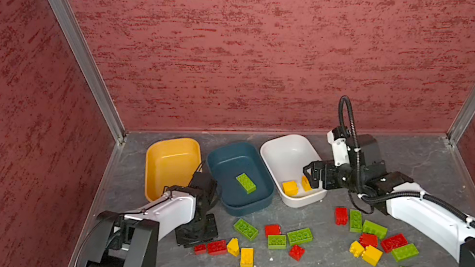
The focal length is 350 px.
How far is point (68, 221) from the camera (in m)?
0.972
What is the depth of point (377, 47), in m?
1.004
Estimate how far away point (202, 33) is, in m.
0.972
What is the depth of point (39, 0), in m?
0.856
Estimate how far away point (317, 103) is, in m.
1.161
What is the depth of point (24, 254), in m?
0.797
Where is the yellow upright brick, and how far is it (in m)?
(247, 255), 0.939 m
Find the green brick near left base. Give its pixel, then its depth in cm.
(249, 187), 107.4 cm
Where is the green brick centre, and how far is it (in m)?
(304, 235), 0.965 m
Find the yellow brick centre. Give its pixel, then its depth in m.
(290, 188), 1.053 m
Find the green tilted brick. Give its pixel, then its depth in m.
(241, 225), 0.988 m
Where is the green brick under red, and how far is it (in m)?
(275, 242), 0.960 m
